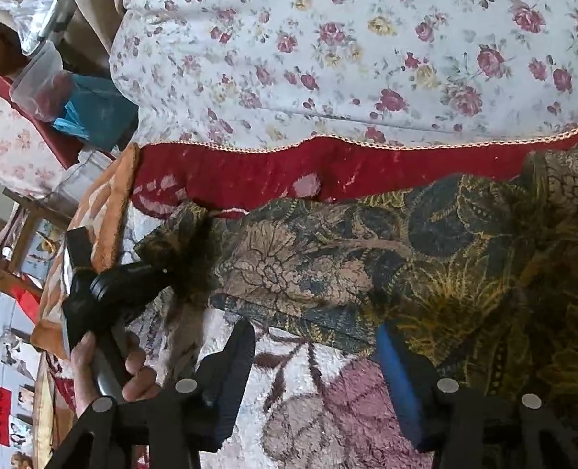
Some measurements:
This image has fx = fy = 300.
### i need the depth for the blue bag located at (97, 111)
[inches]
Roughly 27.4 inches.

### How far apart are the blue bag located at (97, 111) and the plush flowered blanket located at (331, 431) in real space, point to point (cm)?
Roughly 95.7 centimeters.

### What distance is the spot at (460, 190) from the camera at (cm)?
Roughly 19.1 centimeters.

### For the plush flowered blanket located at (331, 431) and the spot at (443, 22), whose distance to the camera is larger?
The spot at (443, 22).

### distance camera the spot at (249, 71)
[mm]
Roughly 351 millimeters.

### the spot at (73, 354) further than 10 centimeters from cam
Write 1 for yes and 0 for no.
1

